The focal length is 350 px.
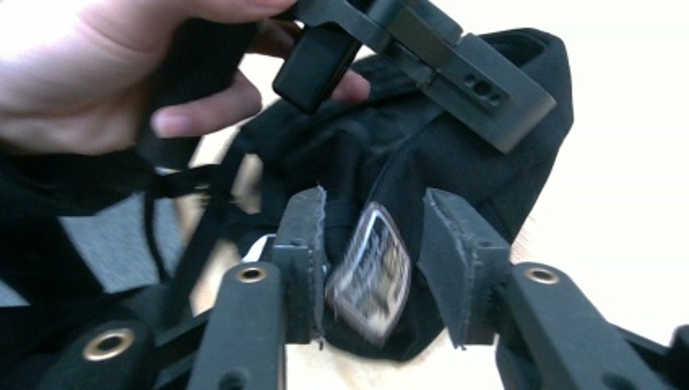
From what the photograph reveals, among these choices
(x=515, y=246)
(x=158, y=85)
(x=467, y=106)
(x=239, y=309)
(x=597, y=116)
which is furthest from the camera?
(x=597, y=116)

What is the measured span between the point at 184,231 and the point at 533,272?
208 millimetres

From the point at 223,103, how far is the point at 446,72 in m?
0.092

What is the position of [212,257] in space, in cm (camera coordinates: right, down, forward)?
(-7.6, 3.6, 20.4)

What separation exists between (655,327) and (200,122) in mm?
214

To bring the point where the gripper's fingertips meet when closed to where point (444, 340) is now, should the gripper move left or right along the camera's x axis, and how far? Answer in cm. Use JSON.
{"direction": "right", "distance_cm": 3.7}

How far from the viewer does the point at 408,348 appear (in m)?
0.155

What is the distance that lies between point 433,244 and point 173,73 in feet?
0.390

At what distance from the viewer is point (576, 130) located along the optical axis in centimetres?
24.0

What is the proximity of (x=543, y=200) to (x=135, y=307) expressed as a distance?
30.1cm

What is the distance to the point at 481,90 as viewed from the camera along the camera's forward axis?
0.335ft

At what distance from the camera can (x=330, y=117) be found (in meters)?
0.247

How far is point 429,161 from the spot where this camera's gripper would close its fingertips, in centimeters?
5.2

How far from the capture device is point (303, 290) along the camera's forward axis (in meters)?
0.074

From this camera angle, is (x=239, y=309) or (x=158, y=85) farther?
(x=158, y=85)

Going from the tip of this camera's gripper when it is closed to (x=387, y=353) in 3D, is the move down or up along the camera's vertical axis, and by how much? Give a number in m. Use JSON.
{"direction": "down", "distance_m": 0.063}

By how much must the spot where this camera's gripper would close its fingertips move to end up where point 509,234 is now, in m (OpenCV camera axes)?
(0.073, 0.013, 0.062)

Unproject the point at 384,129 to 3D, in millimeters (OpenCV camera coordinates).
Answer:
(28, -45, 244)

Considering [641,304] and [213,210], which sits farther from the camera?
[213,210]

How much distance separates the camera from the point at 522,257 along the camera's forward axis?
0.182 meters

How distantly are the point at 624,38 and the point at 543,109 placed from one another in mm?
290

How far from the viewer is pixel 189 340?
0.209ft

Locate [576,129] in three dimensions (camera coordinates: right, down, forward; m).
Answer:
(0.160, -0.045, 0.242)

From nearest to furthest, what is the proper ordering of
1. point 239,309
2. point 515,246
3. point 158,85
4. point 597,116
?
1. point 239,309
2. point 158,85
3. point 515,246
4. point 597,116

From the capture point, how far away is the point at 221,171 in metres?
0.240

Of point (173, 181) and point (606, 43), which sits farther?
point (606, 43)

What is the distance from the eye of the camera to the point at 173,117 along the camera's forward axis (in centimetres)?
13.8
